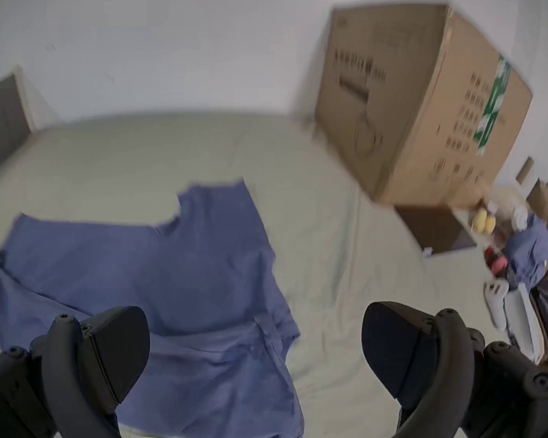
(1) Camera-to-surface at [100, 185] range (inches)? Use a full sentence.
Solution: The z-distance from the camera to the surface at [100, 185] is 16.9 in.
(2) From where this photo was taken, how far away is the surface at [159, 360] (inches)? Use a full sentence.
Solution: From the viewpoint of this photo, the surface at [159, 360] is 9.0 in away.
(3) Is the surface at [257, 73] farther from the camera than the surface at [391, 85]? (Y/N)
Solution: Y
